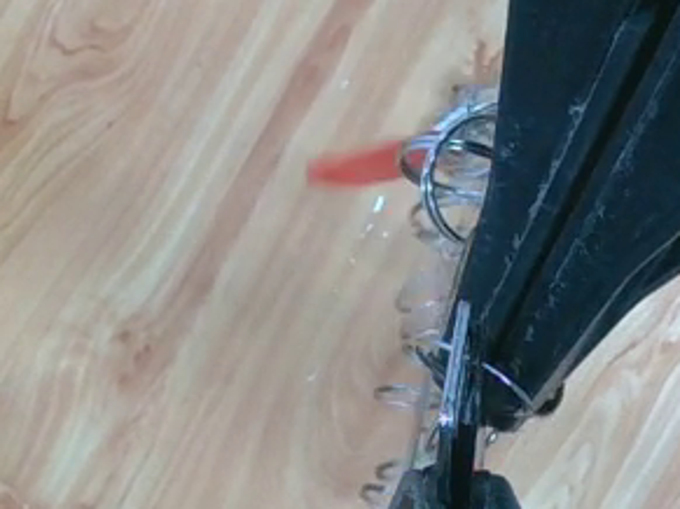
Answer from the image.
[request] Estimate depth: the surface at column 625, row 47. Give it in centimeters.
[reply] The camera is 10.9 centimeters from the surface at column 625, row 47.
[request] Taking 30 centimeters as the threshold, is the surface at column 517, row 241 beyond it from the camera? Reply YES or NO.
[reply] NO.
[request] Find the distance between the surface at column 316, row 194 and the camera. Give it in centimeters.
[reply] Looks like 44.9 centimeters.
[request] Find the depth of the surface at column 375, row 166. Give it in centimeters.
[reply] Somewhere near 44.6 centimeters.
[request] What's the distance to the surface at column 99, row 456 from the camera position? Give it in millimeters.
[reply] Close to 453 millimeters.
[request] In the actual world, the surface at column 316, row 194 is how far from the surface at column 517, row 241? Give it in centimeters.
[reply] Straight line: 32.2 centimeters.
